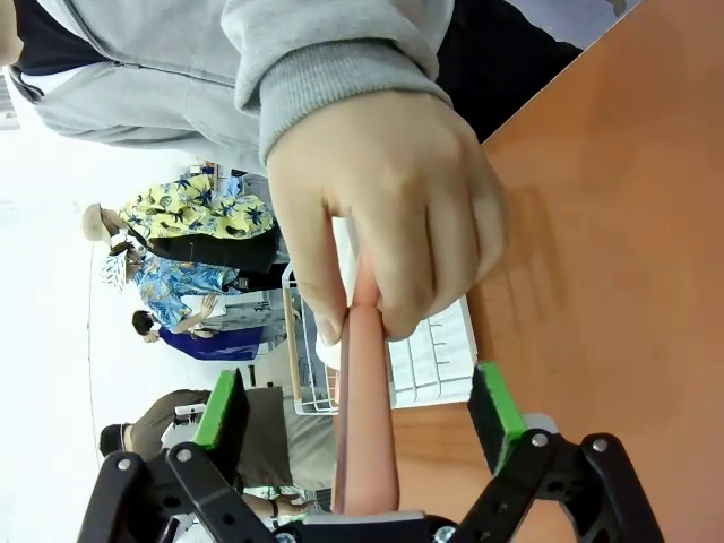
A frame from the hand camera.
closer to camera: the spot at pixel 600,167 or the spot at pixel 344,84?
spot at pixel 344,84

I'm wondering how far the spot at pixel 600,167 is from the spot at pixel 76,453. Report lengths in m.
5.759

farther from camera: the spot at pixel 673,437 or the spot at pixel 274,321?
spot at pixel 274,321

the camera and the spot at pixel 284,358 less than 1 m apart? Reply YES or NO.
NO

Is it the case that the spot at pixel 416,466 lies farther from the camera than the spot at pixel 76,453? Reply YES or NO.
NO

